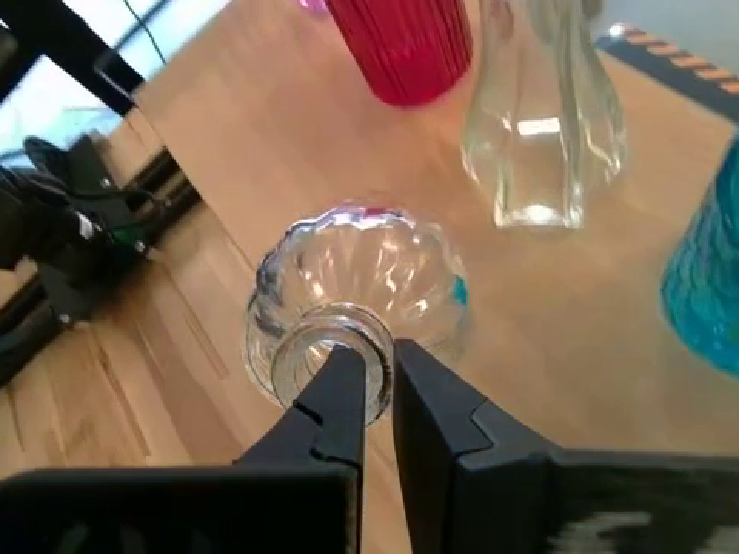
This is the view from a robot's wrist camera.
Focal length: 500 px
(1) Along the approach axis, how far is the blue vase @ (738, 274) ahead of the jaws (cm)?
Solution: 2.3 cm.
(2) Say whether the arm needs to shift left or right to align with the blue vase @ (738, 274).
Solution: Right.
